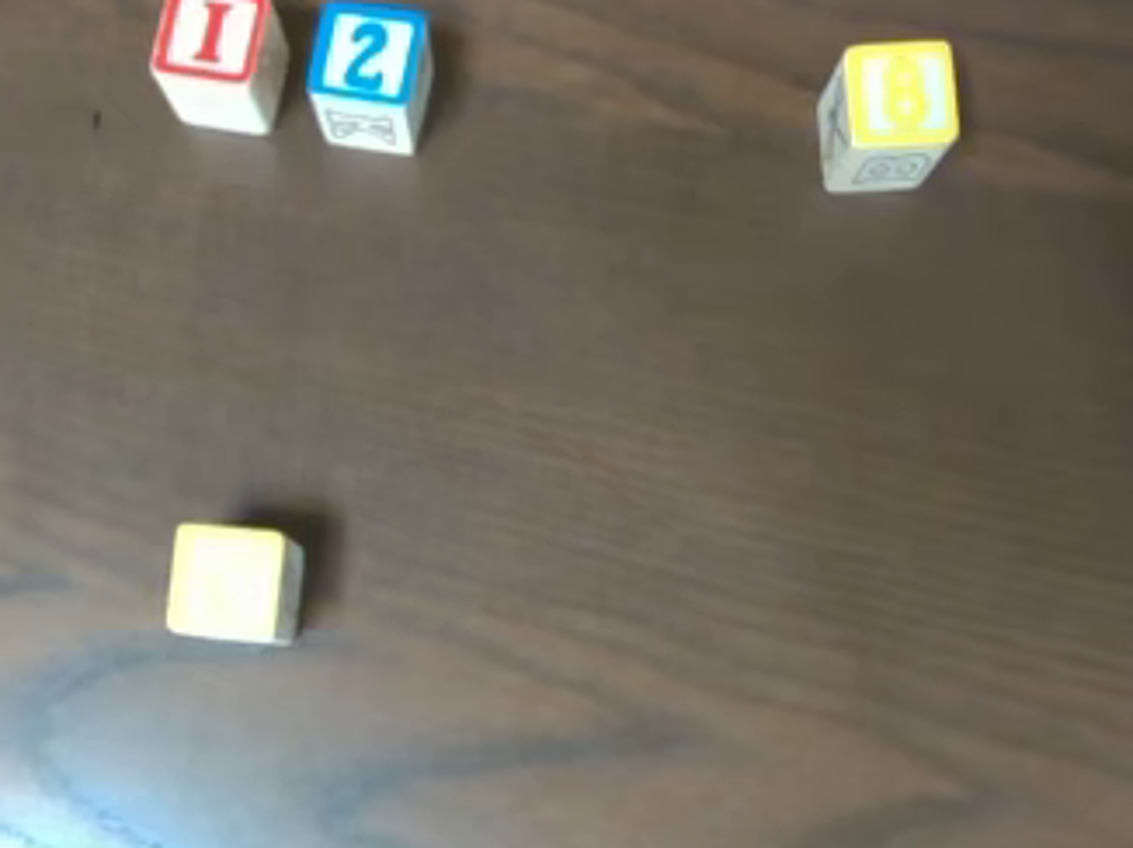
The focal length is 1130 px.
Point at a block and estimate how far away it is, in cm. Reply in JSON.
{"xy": [894, 95], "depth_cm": 31.3}
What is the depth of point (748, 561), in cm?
33.2
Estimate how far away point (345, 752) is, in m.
0.332
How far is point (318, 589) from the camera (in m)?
0.337
